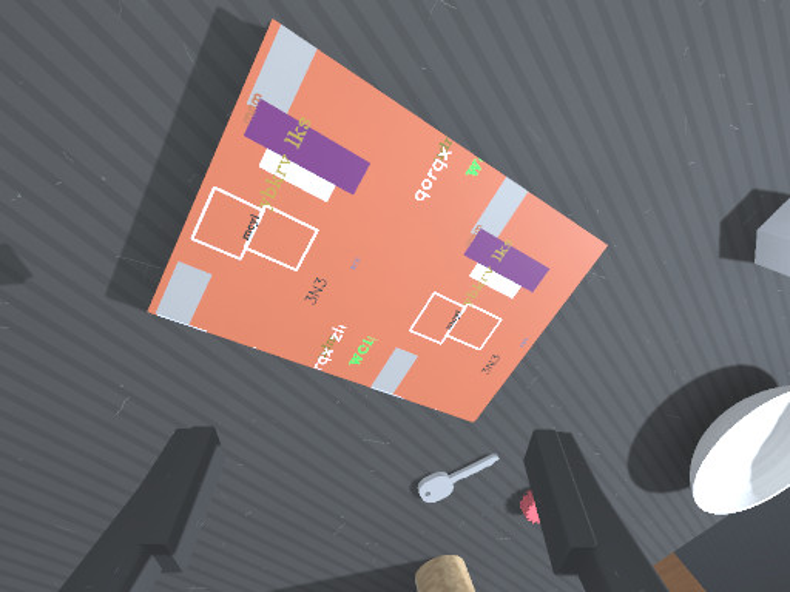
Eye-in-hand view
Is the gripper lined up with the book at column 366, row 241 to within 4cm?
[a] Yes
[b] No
a

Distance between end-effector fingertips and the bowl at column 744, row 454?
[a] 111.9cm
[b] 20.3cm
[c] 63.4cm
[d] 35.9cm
d

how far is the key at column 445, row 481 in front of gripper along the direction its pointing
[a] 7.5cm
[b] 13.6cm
a

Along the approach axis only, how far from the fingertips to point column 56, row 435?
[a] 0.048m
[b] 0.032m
a

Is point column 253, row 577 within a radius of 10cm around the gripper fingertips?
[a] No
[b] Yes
a

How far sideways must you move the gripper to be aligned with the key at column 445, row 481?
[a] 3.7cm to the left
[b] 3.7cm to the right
b

